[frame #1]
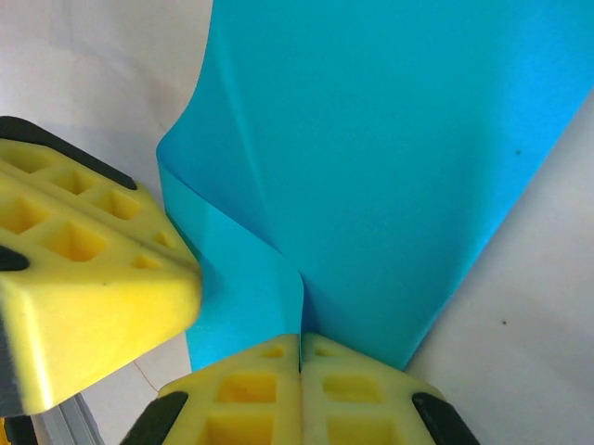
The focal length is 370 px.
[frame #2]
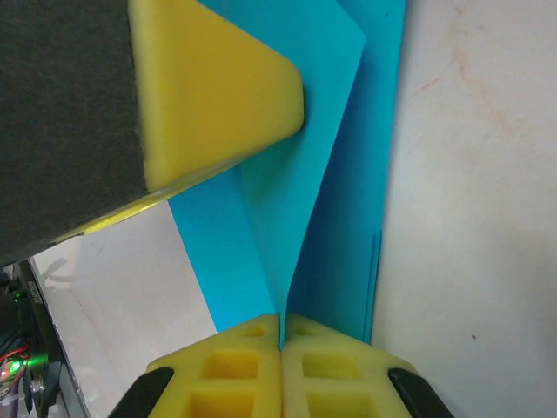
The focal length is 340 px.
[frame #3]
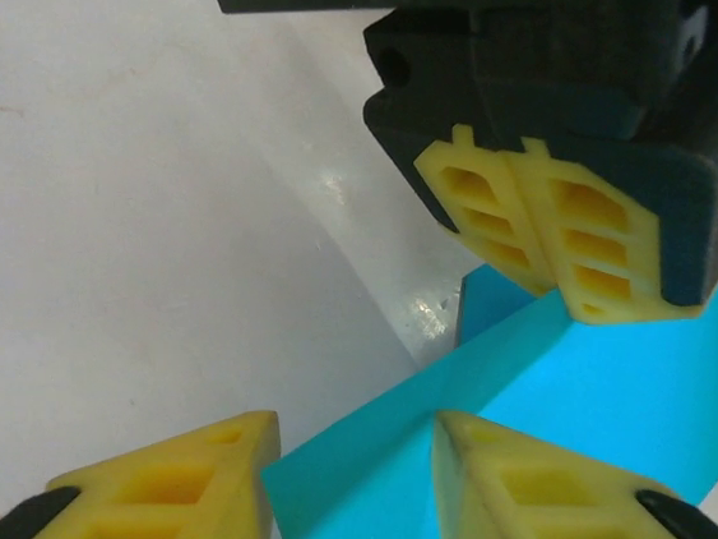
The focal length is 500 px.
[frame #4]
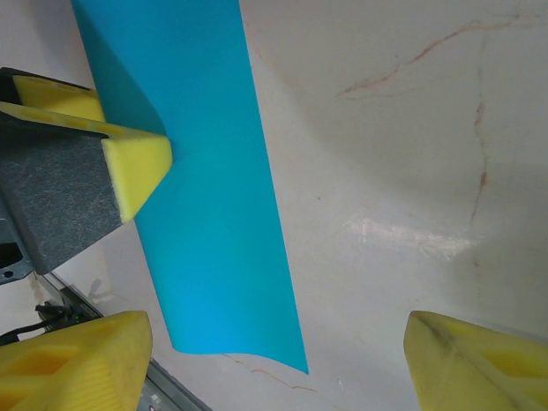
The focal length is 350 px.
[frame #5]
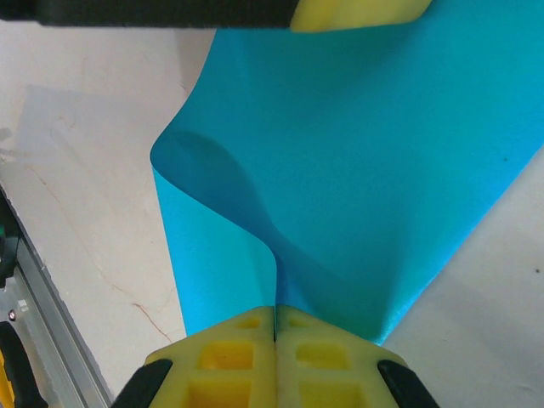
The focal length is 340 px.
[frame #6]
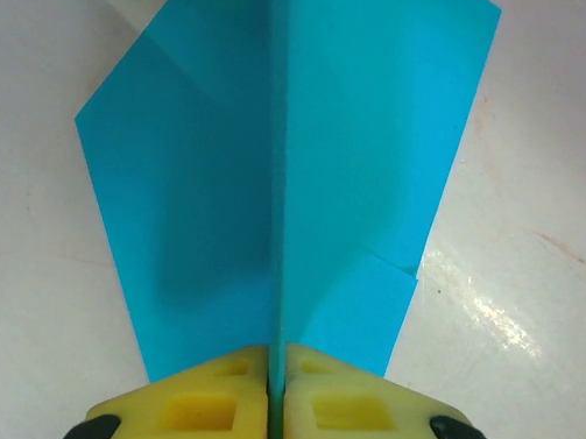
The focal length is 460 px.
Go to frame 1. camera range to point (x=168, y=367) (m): 0.14
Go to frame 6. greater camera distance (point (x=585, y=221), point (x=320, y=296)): point (x=585, y=221)
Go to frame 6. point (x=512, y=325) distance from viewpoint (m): 0.12
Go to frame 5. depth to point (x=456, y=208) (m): 0.07
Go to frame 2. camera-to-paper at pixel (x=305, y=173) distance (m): 0.09
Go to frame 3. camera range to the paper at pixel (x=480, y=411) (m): 0.09
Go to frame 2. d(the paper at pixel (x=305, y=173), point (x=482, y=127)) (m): 0.04
